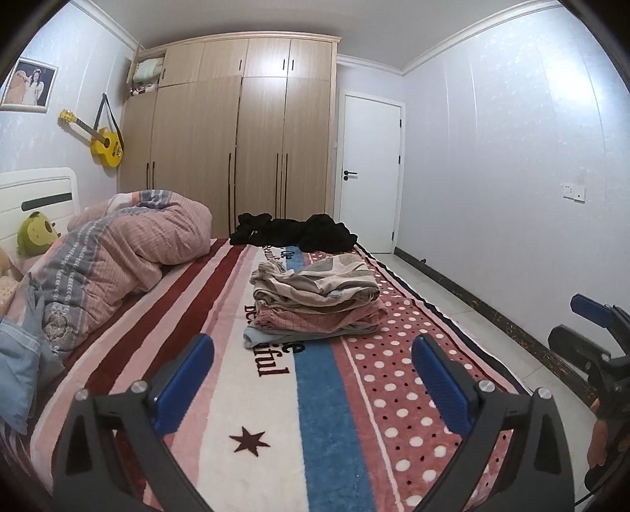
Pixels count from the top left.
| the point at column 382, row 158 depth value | 269.7 cm |
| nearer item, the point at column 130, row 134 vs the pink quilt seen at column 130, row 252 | the pink quilt seen at column 130, row 252 |
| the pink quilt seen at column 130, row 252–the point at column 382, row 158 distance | 284.6 cm |
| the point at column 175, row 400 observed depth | 7.1 cm |
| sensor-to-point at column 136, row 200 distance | 83.3 cm |
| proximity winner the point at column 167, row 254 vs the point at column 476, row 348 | the point at column 476, row 348 |
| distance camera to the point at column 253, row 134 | 186.8 cm |
